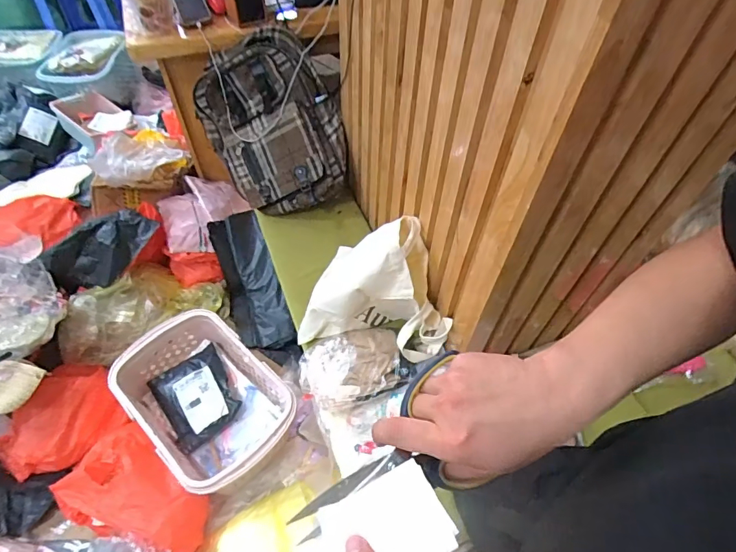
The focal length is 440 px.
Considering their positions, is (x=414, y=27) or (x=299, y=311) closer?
(x=414, y=27)

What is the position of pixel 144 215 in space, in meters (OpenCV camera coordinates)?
(-0.680, -0.185, 1.335)

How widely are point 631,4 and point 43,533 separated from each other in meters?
1.48

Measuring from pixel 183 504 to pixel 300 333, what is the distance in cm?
47.0

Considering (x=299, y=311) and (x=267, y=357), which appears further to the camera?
(x=267, y=357)

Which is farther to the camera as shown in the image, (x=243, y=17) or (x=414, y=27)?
(x=243, y=17)

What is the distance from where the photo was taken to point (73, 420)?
1.07 meters

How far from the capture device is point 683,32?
16.72 inches

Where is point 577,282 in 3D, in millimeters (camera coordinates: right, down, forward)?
(412, 13, 861)

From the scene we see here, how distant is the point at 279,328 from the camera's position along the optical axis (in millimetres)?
1344

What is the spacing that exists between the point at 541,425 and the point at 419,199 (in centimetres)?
60.5

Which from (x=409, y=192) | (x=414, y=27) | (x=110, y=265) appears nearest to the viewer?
(x=414, y=27)

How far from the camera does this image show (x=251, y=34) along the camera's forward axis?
109.3cm

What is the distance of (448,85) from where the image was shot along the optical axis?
2.198 feet

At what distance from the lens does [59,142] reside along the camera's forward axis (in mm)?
1825

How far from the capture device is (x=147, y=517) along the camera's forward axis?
0.93 m

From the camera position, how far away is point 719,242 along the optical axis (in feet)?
1.18

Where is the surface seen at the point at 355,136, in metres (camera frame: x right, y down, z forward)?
(-0.032, -0.359, 1.126)

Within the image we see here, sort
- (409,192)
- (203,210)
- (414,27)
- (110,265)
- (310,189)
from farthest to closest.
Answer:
(203,210)
(110,265)
(310,189)
(409,192)
(414,27)

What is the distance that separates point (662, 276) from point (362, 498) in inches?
11.84

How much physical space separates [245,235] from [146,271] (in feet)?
1.02

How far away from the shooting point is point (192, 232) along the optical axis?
134.8 cm

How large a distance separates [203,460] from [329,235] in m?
0.65
